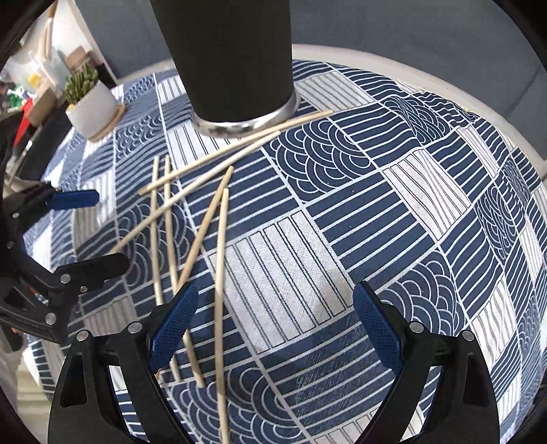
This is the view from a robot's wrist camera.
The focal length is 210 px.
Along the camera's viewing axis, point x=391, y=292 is 12 centimetres out.
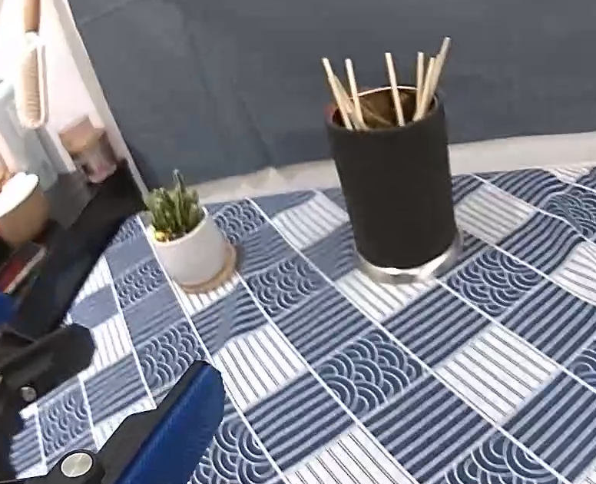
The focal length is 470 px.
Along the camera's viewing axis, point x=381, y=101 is 44 centimetres out.
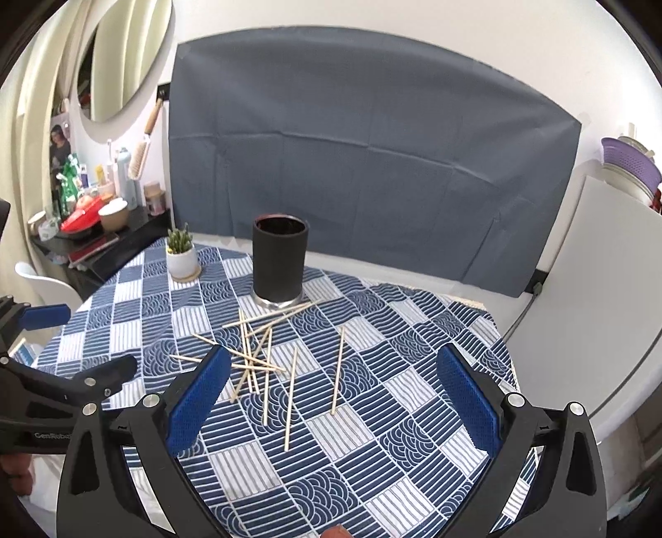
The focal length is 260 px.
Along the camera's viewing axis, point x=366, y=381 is 39 centimetres out.
